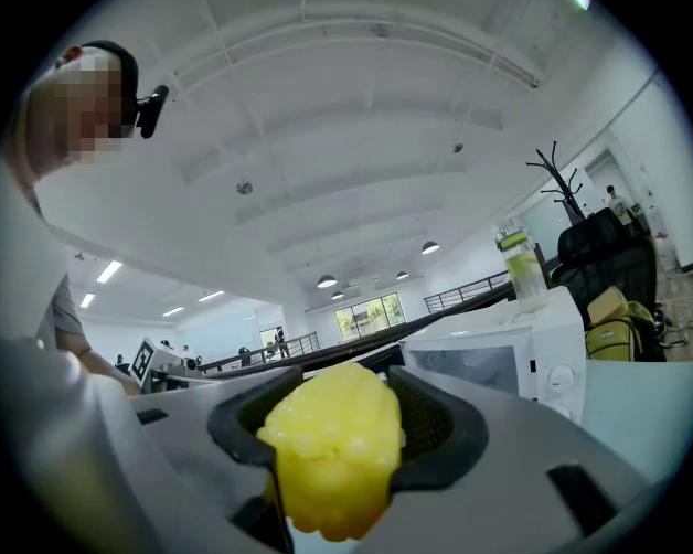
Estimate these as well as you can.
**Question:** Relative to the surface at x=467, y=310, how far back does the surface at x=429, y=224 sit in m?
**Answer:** ~4.56 m

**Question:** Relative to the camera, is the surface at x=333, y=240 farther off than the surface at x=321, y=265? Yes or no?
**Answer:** No

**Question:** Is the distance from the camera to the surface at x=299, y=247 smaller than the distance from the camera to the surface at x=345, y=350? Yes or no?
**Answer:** No

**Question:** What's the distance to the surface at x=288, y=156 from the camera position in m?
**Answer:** ~2.12 m

